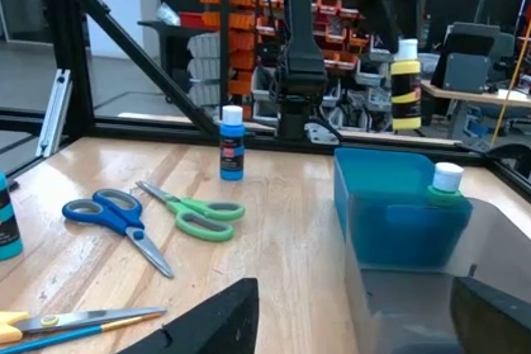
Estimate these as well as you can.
Between the blue scissors near [113, 209] and the yellow bottle near [406, 67], which would max() with key set to pixel x return, the yellow bottle near [406, 67] or the blue scissors near [113, 209]?
the yellow bottle

Which half of the picture would contain the yellow bottle near [406, 67], right or left, after a flip that keeps the left and right edges where they are?
right

Suppose the blue scissors near [113, 209] is dragged straight away from the green scissors near [200, 215]. Which way does it move in the camera's view, left or right?
left

When handing tools across in bottom-to-top image order, which of the yellow bottle near [406, 67] or the green scissors near [200, 215] passes over last?
the yellow bottle

